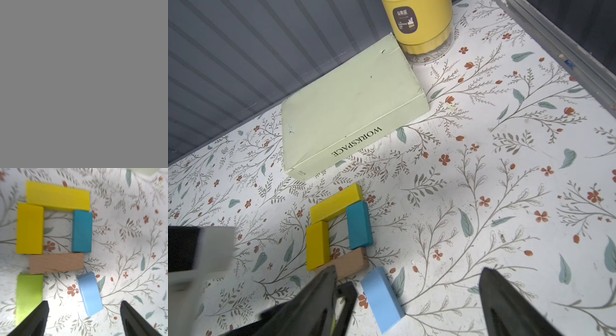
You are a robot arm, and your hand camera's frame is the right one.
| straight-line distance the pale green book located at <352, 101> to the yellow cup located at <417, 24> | 16.3 centimetres |
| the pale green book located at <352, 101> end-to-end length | 27.2 centimetres |
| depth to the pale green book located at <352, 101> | 34.9 centimetres |
